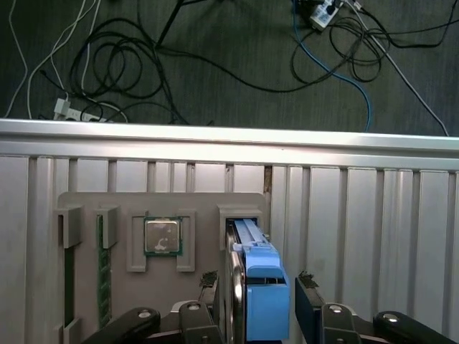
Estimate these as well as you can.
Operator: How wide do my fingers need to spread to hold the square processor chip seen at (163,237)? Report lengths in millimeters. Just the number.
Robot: 35
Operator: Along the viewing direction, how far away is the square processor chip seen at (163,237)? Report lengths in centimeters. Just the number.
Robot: 27.0
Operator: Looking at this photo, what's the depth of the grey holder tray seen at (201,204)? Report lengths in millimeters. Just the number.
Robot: 283
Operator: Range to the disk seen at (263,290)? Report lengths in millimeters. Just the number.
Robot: 133
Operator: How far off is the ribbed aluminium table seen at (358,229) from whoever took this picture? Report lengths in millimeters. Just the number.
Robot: 298
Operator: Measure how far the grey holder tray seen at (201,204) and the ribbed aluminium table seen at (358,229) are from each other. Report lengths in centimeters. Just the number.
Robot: 16.8
